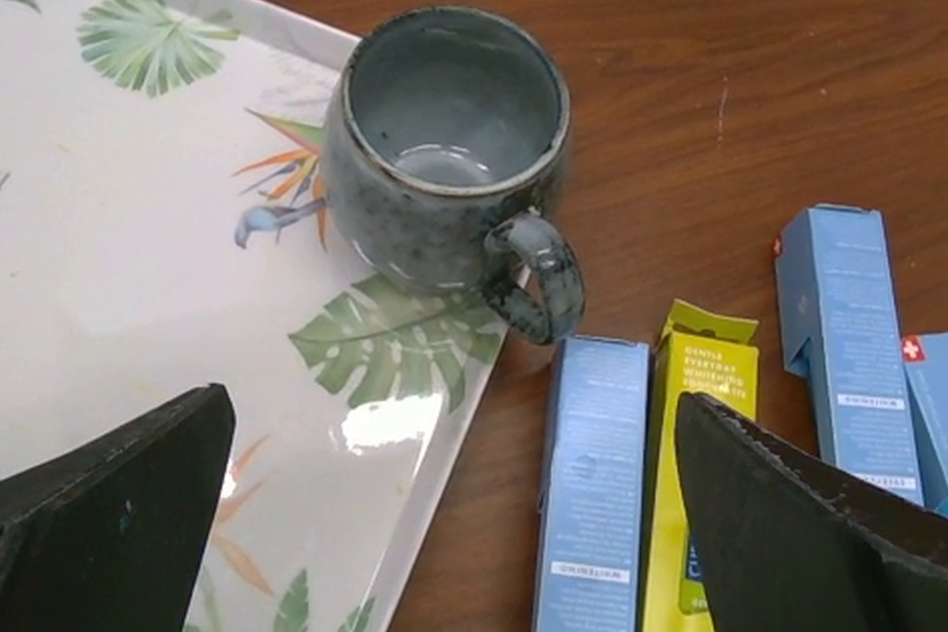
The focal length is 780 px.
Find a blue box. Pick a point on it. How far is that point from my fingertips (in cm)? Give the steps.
Where the fingertips would meet: at (450, 408), depth ≈ 14.8 cm
Blue box: at (838, 324), depth ≈ 31.1 cm
Forward = object depth - fingertip depth = 31.1 - 14.8 = 16.3 cm
Right of the fingertips ≈ 14.6 cm
Down from the fingertips ≈ -0.7 cm
Distance = √(forward² + right² + down²) = √(16.3² + 14.6² + (-0.7)²) = 21.9 cm
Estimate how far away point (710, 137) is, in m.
0.386
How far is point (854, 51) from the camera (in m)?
0.418
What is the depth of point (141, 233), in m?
0.329
